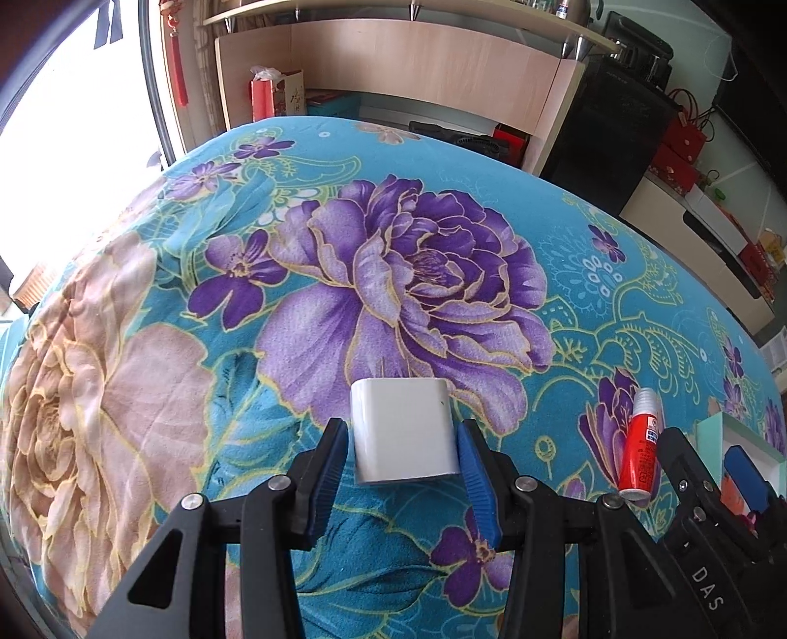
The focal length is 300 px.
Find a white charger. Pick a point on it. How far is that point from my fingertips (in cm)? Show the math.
Where the fingertips would meet: pixel (398, 425), depth: about 13.1 cm
White charger: pixel (403, 426), depth: about 11.3 cm
Ahead = object depth - fingertip depth = 11.3 - 13.1 = -1.8 cm
Right of the fingertips: about 0.2 cm
Down from the fingertips: about -0.4 cm
Total distance = sqrt(ahead^2 + right^2 + down^2) = sqrt((-1.8)^2 + 0.2^2 + (-0.4)^2) = 1.9 cm
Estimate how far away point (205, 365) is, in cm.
13.8
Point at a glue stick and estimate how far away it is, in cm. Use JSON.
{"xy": [638, 469], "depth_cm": 12.6}
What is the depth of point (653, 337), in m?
0.19
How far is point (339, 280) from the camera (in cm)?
17.4
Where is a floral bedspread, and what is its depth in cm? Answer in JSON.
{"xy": [301, 258], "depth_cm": 17.8}
